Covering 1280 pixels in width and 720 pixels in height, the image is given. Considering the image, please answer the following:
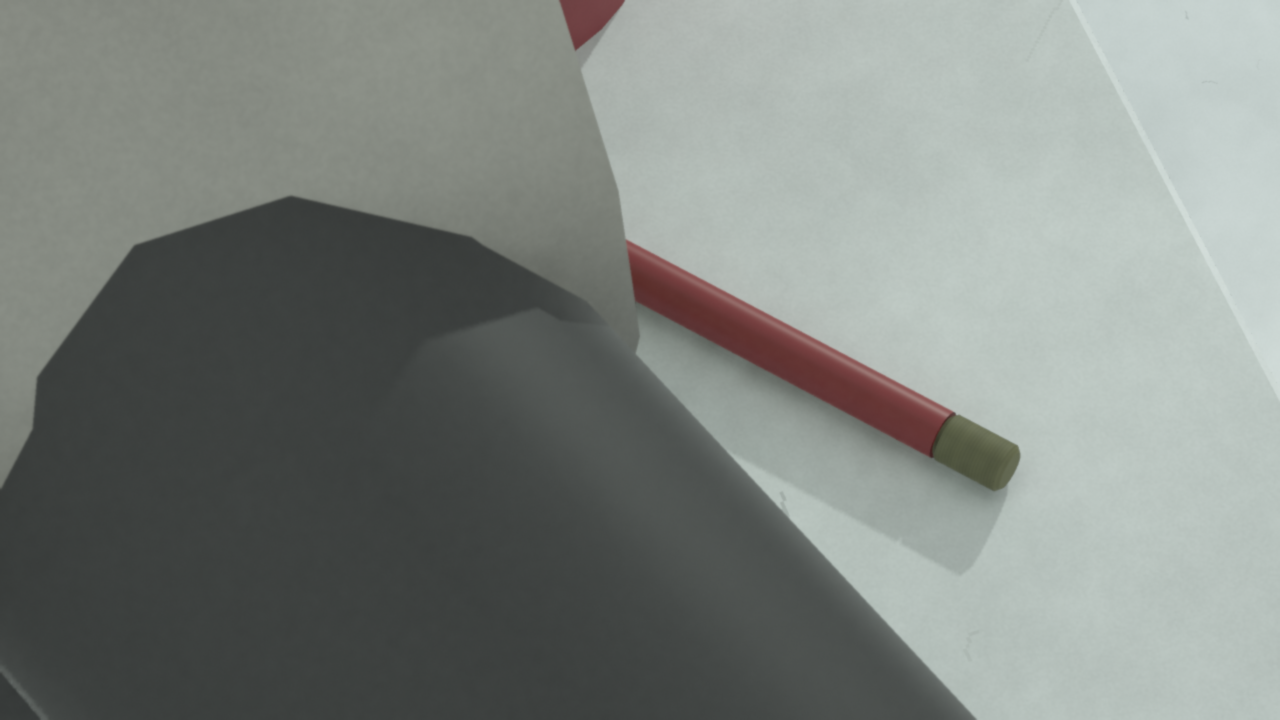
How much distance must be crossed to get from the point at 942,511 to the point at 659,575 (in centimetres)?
42.0

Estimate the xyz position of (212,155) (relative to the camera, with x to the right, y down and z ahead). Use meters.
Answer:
(-0.046, -0.022, 0.568)

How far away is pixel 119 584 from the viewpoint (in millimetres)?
563

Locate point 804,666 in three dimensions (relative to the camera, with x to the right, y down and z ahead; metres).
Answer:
(0.017, 0.032, 0.554)

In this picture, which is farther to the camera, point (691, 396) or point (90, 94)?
point (691, 396)

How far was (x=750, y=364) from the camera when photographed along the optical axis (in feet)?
3.25

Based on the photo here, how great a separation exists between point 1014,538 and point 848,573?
32 mm

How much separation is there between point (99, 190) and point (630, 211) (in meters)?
0.45

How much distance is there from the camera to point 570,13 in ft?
3.35

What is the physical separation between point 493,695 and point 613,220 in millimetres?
66

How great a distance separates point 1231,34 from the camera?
2.10 metres

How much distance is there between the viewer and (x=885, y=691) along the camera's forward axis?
557 millimetres

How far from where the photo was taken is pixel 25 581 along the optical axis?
0.57 m

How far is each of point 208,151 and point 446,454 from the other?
43mm

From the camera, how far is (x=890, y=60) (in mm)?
1030

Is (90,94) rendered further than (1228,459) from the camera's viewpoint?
No

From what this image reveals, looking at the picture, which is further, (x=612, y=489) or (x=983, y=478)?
(x=983, y=478)

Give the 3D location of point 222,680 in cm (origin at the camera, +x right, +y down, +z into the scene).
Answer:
(-4.4, 3.4, 55.7)

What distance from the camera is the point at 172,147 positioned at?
0.57 metres

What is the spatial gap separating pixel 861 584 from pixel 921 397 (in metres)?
0.04

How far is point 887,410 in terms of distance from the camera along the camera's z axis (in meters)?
0.97
